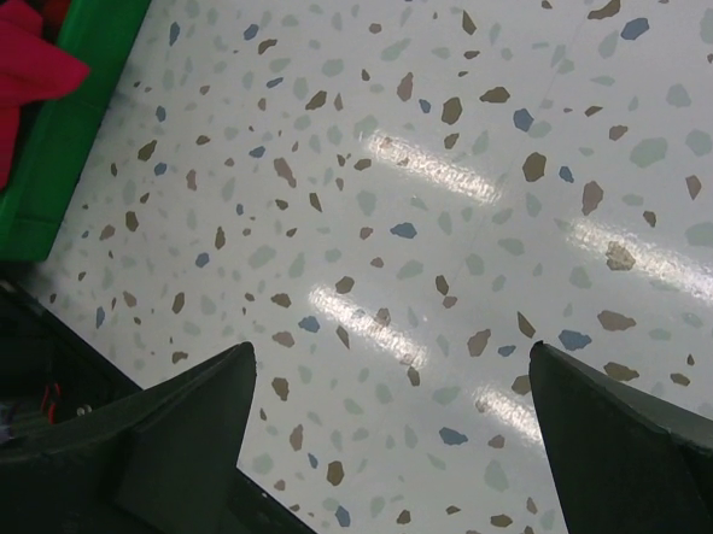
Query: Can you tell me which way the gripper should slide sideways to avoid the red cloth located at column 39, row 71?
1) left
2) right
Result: 2) right
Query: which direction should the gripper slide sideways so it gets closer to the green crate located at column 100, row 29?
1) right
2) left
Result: 2) left
